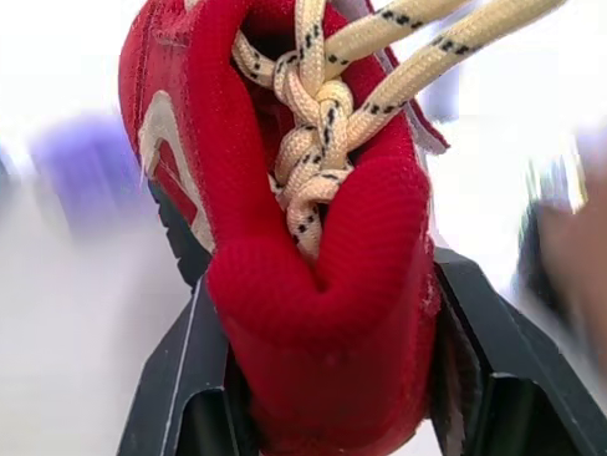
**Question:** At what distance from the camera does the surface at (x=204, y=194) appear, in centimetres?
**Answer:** Depth: 6 cm.

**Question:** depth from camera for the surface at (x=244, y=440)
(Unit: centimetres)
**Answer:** Around 7 cm.

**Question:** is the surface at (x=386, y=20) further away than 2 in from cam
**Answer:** yes

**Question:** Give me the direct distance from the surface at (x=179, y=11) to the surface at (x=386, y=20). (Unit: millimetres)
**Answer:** 37 mm

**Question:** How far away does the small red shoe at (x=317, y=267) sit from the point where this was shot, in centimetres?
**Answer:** Approximately 6 cm.

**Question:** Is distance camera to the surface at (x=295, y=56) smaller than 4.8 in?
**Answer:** yes

